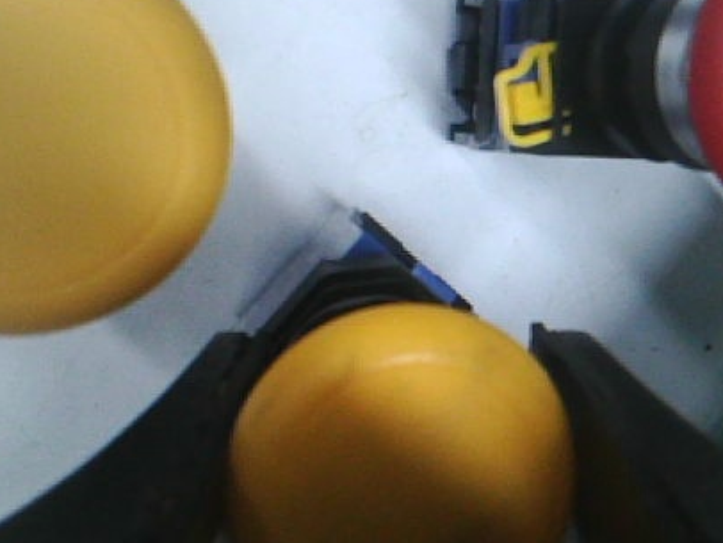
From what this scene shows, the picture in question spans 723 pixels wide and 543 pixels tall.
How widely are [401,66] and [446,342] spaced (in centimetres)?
8.3

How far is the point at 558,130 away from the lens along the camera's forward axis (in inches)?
5.44

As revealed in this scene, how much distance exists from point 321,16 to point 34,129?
90 millimetres

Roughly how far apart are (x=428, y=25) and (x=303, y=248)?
50 mm

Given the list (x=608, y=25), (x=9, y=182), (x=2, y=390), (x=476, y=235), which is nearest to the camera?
(x=9, y=182)

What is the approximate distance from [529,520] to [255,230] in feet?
0.275

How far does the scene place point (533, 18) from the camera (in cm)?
14.1

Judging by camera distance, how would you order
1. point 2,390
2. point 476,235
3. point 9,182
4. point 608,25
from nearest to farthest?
point 9,182
point 608,25
point 2,390
point 476,235

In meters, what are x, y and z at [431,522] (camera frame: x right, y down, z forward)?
(0.008, 0.027, 0.097)

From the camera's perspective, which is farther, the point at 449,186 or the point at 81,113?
the point at 449,186

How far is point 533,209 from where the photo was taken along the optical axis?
181 millimetres

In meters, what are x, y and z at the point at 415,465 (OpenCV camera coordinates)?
(0.006, 0.021, 0.096)

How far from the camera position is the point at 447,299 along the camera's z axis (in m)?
0.141

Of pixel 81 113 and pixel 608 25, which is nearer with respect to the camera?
pixel 81 113

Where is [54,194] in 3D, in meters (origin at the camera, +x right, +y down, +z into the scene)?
(-0.028, -0.007, 0.081)

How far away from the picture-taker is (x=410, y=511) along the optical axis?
0.096 meters

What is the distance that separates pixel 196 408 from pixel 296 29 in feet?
0.278

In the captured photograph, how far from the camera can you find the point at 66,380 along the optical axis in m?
0.160

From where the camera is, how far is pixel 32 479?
16.2 cm

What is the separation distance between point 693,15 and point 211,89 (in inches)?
2.45

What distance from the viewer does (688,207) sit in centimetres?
19.1

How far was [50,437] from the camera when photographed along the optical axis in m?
0.162

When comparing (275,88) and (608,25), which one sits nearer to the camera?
(608,25)
